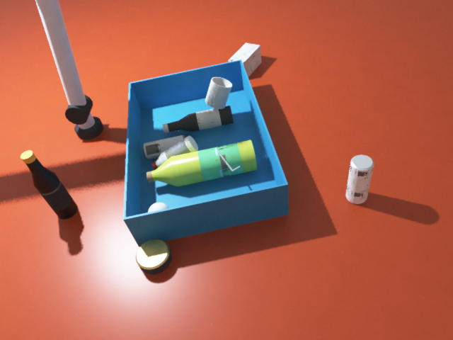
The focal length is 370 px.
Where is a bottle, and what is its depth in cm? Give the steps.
Pixel: (205, 164)
Opposite edges: (146, 177), (254, 154)
Apparent size = sqrt((254 - 146)**2 + (177 - 154)**2) = 110 px
Physical size ~ 31.0 cm
Depth = focal length * physical size / apparent size = 370 * 31.0 / 110 = 104.3 cm
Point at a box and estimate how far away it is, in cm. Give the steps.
Pixel: (248, 57)
Opposite edges: (239, 49), (257, 66)
Apparent size = sqrt((257 - 239)**2 + (66 - 49)**2) = 25 px
Physical size ~ 9.5 cm
Depth = focal length * physical size / apparent size = 370 * 9.5 / 25 = 140.6 cm
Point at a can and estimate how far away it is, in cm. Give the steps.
Pixel: (359, 178)
Opposite edges: (348, 177), (370, 181)
Apparent size = sqrt((370 - 348)**2 + (181 - 177)**2) = 22 px
Physical size ~ 5.2 cm
Depth = focal length * physical size / apparent size = 370 * 5.2 / 22 = 87.5 cm
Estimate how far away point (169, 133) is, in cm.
126.7
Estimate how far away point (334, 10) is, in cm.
172.0
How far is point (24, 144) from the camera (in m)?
1.339
